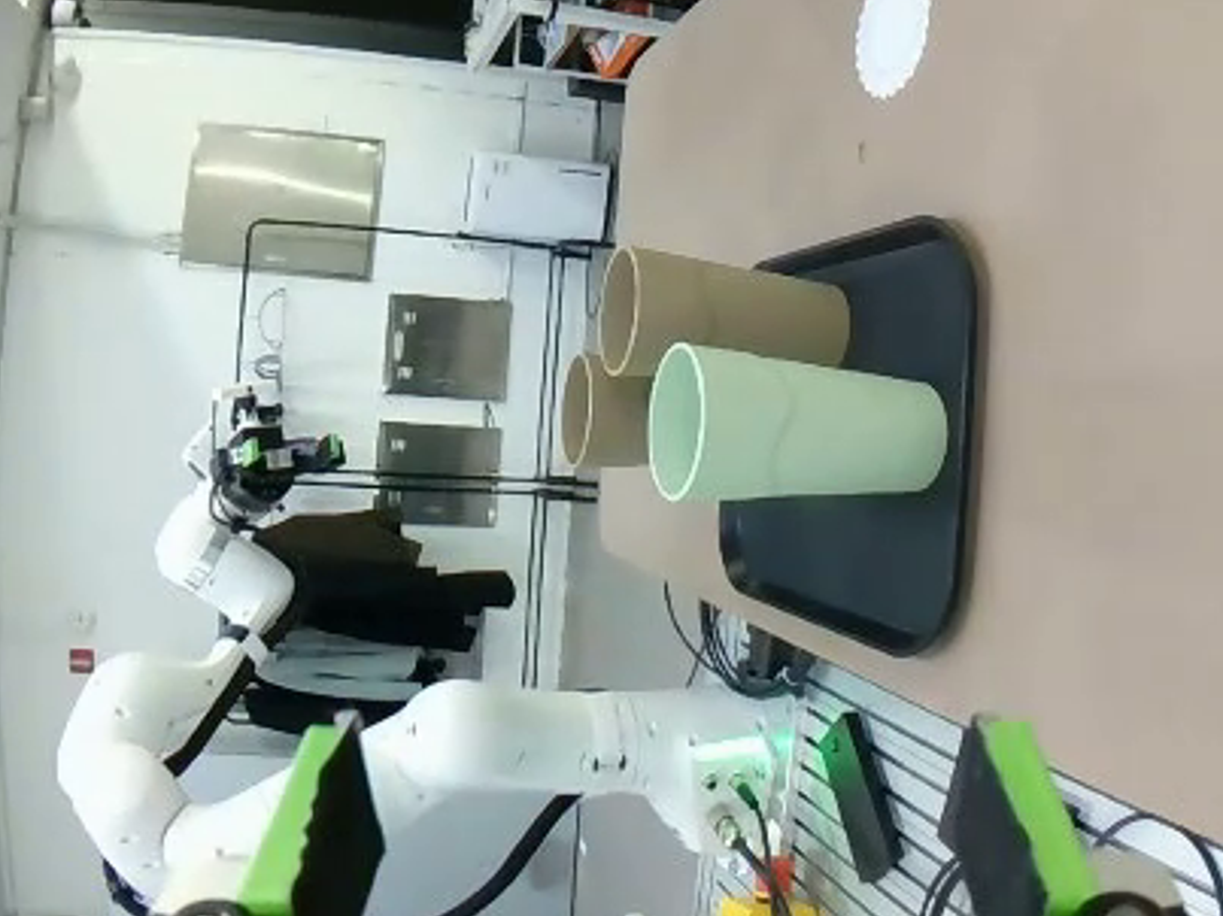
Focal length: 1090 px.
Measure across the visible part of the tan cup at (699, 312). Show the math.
Physical size ≈ 17.0 cm
Edges: (602, 312), (848, 312)
Size in pixels = 848 - 602 = 246 px
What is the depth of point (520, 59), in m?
3.989
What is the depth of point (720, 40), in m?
0.995
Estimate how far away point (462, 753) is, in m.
0.984
